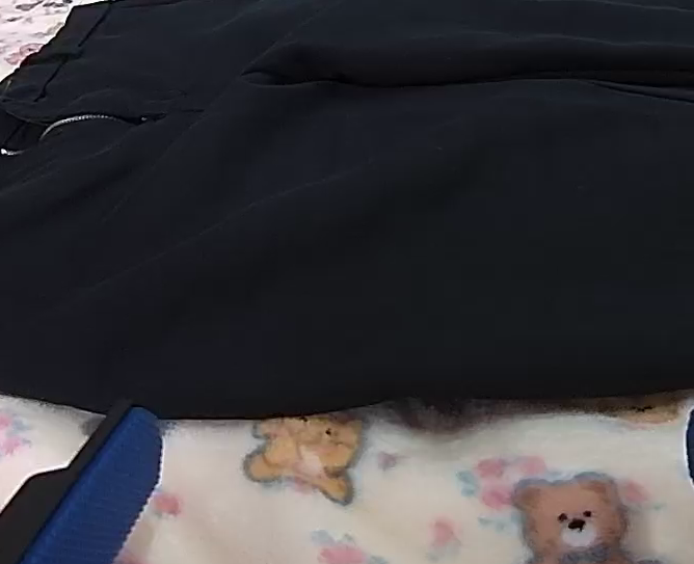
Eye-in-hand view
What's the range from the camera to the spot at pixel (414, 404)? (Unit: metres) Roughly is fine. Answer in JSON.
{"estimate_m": 0.16}
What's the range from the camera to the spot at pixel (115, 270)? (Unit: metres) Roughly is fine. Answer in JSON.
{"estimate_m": 0.20}
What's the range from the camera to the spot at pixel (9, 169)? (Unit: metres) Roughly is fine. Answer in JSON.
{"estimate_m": 0.32}
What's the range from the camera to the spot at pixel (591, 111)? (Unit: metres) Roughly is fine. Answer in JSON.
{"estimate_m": 0.25}
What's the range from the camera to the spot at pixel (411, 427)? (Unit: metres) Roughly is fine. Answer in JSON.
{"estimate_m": 0.15}
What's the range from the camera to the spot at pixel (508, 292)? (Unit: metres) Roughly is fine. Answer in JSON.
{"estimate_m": 0.17}
